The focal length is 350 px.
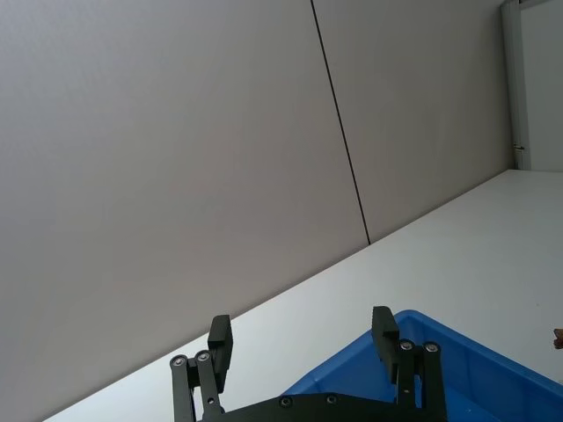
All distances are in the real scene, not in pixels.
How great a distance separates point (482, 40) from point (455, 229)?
393mm

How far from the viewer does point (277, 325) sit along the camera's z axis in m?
0.503

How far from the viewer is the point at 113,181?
449 mm

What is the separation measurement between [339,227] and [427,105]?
29.4 centimetres

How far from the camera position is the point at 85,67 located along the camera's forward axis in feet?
1.376

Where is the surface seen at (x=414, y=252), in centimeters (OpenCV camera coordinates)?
(22.3, 8.0, 58.6)

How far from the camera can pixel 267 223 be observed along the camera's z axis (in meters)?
0.555

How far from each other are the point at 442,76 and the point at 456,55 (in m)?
0.055

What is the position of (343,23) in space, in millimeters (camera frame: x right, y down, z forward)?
(99, -299, 563)

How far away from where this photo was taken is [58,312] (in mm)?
431

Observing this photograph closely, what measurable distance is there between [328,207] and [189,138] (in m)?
0.260

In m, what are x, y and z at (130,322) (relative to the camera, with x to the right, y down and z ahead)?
(-0.210, 0.160, 0.474)

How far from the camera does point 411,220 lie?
0.702 m

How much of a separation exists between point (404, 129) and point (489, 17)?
0.304m

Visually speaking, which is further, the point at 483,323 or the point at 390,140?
the point at 390,140

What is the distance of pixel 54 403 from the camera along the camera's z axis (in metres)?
0.444

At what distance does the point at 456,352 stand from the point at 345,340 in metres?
0.160

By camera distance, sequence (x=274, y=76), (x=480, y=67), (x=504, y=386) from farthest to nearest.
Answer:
(x=480, y=67), (x=274, y=76), (x=504, y=386)

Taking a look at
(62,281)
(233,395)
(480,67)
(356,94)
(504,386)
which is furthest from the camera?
(480,67)

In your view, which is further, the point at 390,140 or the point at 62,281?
the point at 390,140

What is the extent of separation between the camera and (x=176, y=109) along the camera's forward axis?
0.473m

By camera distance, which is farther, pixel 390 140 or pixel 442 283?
pixel 390 140

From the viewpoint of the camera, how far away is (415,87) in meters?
0.644
